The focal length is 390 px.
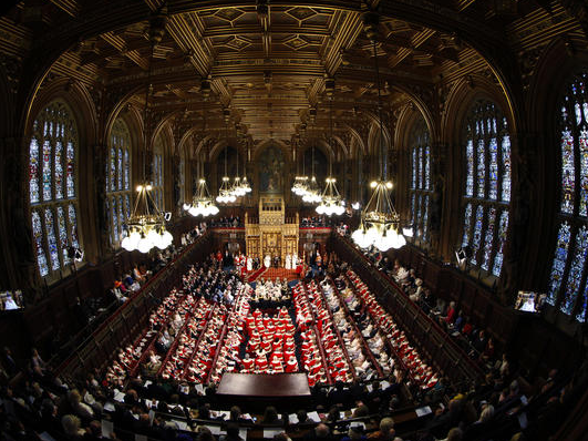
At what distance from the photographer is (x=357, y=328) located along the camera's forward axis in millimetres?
14488

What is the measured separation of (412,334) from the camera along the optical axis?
41.7 feet

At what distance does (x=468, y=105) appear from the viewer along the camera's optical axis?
504 inches

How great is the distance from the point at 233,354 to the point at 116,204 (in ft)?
26.7

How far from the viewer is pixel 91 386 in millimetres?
8630

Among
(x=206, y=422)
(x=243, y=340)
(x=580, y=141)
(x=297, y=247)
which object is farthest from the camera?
(x=297, y=247)

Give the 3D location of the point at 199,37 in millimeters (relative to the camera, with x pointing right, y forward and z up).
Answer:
(-2323, 9539, 4514)

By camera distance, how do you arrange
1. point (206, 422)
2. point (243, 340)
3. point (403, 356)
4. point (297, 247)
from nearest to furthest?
point (206, 422), point (403, 356), point (243, 340), point (297, 247)

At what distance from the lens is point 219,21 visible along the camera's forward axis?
30.1ft

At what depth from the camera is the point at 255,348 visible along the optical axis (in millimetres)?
14682

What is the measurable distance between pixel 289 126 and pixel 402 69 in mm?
15376

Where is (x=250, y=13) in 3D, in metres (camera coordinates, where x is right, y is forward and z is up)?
(-0.97, 8.71, 4.62)

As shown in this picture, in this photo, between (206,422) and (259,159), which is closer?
(206,422)

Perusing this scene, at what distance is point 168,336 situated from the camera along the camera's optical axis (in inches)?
544

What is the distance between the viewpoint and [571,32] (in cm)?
739

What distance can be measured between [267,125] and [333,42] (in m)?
16.6

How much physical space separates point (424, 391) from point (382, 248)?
15.8 feet

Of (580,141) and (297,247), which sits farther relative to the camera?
(297,247)

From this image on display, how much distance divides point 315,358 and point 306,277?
1029 cm

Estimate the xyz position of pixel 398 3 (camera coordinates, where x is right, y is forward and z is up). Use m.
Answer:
(1.90, 7.23, 3.96)

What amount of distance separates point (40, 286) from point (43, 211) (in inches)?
109

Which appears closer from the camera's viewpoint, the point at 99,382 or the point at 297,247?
the point at 99,382

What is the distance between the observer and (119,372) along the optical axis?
35.3 ft
